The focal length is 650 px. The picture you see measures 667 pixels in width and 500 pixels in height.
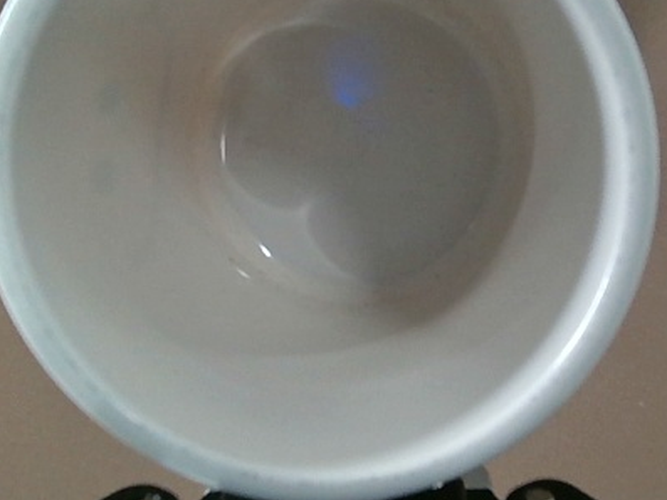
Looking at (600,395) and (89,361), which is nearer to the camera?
(89,361)

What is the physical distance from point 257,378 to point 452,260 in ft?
0.239

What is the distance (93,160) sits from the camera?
0.385ft

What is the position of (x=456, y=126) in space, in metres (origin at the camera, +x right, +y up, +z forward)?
(0.033, 0.033, 0.170)

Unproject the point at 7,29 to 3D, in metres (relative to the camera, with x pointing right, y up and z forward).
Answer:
(-0.045, 0.031, 0.093)

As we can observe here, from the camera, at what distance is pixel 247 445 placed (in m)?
0.104

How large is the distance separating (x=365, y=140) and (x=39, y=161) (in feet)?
0.293

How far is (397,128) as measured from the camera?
0.562ft

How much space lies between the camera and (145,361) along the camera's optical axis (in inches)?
4.32

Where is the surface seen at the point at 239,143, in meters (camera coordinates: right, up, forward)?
(-0.025, 0.029, 0.175)

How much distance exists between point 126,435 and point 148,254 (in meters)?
0.042

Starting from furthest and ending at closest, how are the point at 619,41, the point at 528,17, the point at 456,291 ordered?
the point at 456,291 → the point at 528,17 → the point at 619,41

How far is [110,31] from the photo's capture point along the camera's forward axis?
0.111 metres

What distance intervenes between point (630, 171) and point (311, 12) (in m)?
0.103

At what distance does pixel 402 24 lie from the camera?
163mm

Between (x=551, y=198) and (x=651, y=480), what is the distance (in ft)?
0.370

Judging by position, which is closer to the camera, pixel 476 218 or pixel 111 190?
pixel 111 190

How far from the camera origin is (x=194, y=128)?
170 mm

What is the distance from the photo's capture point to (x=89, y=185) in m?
0.116

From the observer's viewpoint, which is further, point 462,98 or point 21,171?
point 462,98

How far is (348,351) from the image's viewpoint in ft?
0.476

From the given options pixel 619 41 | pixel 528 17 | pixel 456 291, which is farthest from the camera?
pixel 456 291

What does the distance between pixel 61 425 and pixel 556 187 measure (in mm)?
158
